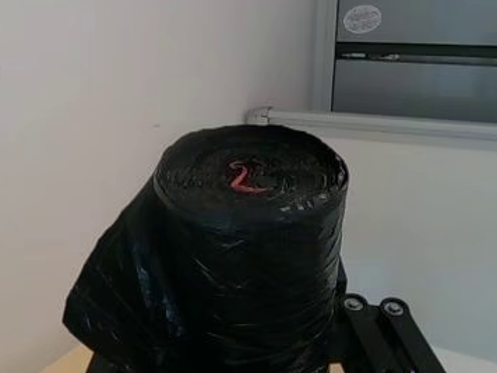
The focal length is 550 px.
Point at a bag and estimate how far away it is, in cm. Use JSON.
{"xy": [245, 253], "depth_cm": 11.1}
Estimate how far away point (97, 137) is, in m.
0.496
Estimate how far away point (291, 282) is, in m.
0.118
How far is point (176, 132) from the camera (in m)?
0.607
